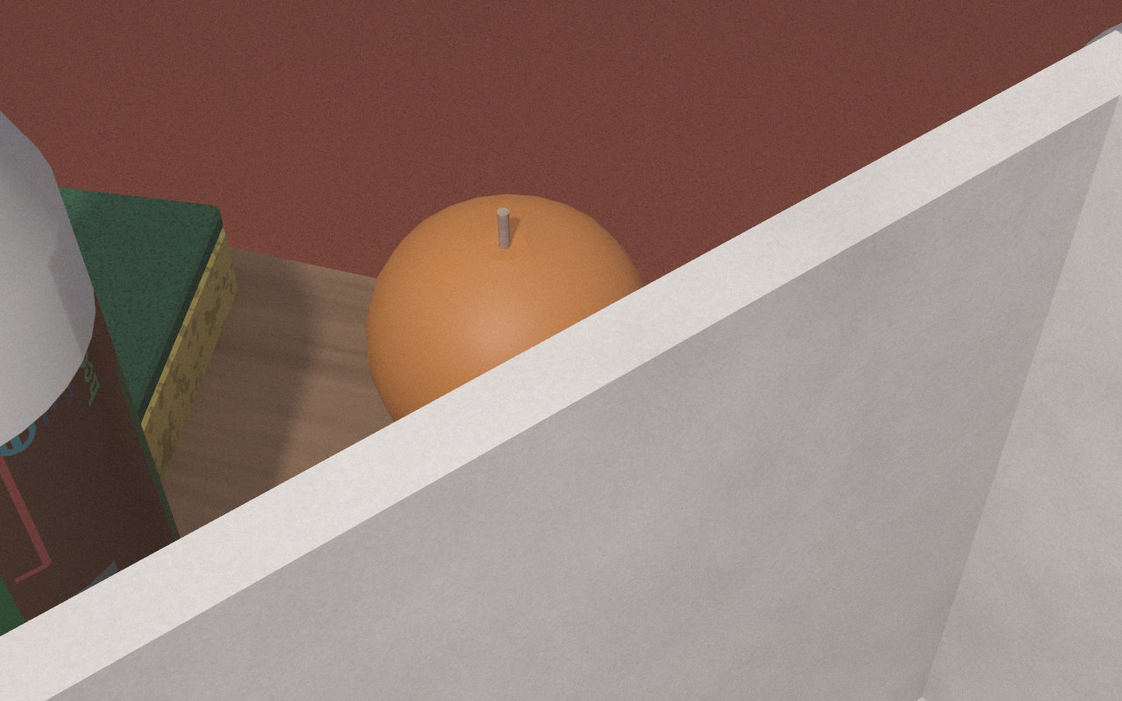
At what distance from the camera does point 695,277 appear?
Approximately 198 millimetres

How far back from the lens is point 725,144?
Approximately 1495 millimetres

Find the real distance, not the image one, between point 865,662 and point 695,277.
Approximately 136 millimetres

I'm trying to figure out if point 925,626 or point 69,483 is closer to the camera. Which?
Point 69,483

